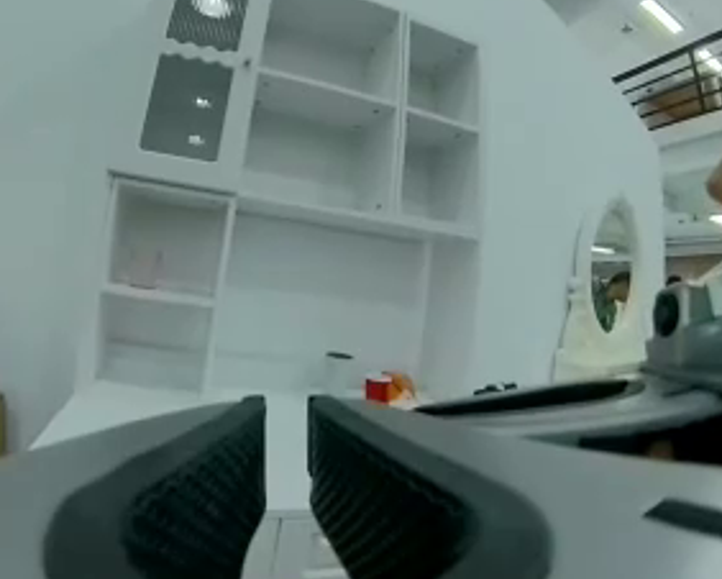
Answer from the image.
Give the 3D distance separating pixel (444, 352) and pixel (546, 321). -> The direct distance between pixel (444, 352) and pixel (546, 321) works out to 62.3 cm.
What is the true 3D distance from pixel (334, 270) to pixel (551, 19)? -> A string stretched from pixel (334, 270) to pixel (551, 19) would measure 172.3 cm.
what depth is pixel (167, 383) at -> Along the camera's viewing axis, pixel (167, 383) is 93.3 cm out.
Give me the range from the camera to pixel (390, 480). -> In camera coordinates, pixel (390, 480) has a depth of 8.2 cm.
